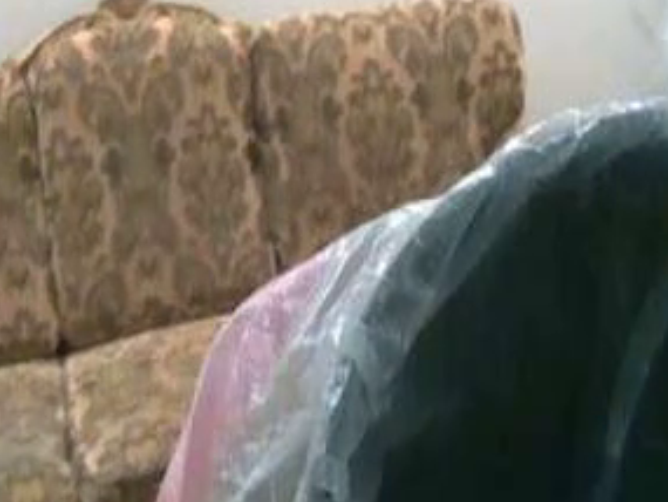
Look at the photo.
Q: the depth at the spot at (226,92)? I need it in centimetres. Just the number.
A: 186.2
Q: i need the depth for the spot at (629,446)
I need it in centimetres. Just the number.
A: 30.5
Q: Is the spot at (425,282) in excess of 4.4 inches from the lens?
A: Yes.
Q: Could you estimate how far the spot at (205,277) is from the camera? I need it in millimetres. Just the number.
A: 1804
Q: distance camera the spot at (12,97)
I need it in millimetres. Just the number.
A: 1698
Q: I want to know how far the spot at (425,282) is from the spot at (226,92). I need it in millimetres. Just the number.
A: 1659
